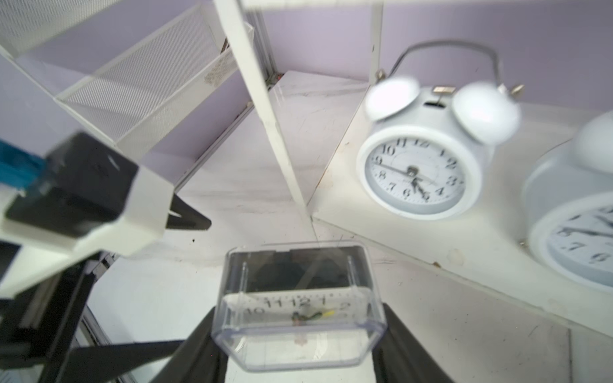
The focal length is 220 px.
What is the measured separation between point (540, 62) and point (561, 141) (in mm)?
291

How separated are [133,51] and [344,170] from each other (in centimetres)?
44.8

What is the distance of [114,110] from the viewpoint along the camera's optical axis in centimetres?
39.7

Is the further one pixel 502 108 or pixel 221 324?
pixel 502 108

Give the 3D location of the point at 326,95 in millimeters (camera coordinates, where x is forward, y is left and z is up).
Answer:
(584, -51, 234)

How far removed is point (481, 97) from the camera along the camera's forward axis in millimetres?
121

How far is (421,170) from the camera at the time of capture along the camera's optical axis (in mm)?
164

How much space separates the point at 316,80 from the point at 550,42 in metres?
0.451

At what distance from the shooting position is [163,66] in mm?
440

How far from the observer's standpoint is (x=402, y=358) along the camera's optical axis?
67 millimetres

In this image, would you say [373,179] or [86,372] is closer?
[86,372]

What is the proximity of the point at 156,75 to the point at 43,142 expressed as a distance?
215mm

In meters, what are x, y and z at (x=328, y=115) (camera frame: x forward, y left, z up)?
(0.540, -0.051, 0.170)

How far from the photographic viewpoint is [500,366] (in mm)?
261

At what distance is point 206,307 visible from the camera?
1.150 ft

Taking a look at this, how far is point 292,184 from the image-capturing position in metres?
0.174

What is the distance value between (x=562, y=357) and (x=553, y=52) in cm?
41.3

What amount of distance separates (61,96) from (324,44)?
539mm

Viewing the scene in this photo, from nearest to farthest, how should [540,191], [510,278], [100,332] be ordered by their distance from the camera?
[540,191], [510,278], [100,332]

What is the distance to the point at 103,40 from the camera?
370 millimetres

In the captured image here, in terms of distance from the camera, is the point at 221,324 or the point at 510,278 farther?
the point at 510,278

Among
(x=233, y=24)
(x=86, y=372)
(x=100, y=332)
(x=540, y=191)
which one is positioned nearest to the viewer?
(x=233, y=24)

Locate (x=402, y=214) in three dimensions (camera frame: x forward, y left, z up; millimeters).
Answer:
(186, -78, -18)
